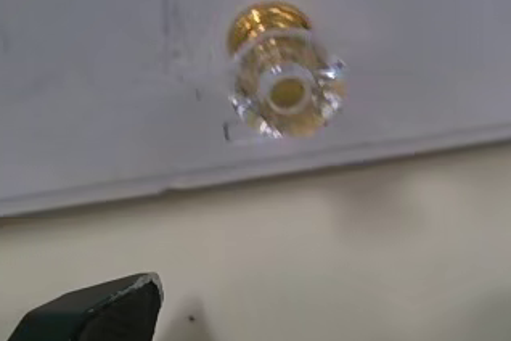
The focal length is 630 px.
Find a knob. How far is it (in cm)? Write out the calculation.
Position in the image: (288, 86)
Opposite edges: (280, 2), (292, 135)
Span in the image = sqrt((292 - 280)^2 + (135 - 2)^2) = 134 px
Physical span: about 2.2 cm
Depth = focal length * physical span / span in the image = 630 * 2.2 / 134 = 10.3 cm
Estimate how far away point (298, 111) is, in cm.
10.6
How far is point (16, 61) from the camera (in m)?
0.097
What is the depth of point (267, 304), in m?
0.113
